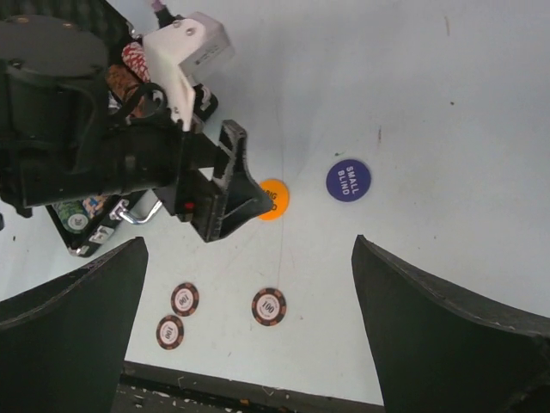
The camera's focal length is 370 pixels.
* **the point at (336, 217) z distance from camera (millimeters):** 403
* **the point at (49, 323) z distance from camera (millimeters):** 74
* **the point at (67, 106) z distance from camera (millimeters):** 200
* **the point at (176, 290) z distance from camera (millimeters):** 454
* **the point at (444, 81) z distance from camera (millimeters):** 397
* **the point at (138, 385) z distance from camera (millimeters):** 442
